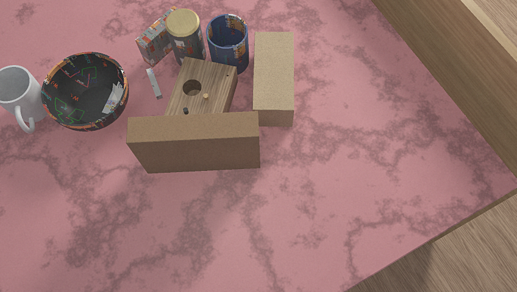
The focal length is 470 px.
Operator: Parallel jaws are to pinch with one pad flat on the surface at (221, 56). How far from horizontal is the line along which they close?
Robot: Around 0°
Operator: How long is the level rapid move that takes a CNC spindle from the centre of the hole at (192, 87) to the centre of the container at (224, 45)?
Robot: Around 12 cm
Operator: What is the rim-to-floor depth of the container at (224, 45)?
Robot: Around 10 cm
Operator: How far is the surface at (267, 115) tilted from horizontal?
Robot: Around 90°
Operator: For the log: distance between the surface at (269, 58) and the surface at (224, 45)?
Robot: Around 14 cm
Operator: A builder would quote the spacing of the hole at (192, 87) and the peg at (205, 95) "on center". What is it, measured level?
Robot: Around 4 cm
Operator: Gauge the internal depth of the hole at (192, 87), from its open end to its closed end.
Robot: Around 4 cm
